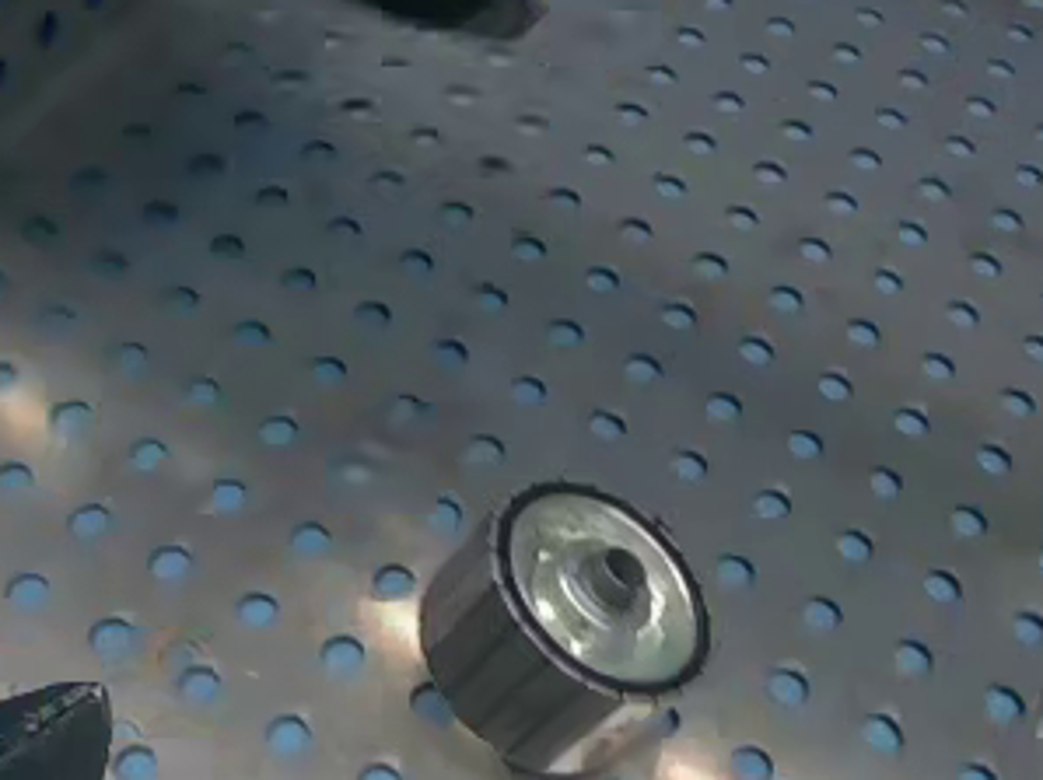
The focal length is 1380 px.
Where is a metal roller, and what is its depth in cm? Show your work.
Position in the image: (565, 620)
Endpoints: (466, 724), (659, 531)
Span in pixels = √((659 − 466)² + (724 − 531)²) = 273 px
Physical span ≈ 4.2 cm
Distance = focal length × physical span / span in pixels = 1380 × 4.2 / 273 = 21.2 cm
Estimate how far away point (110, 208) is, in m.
0.263
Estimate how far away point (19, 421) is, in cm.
23.5
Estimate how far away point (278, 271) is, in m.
0.259
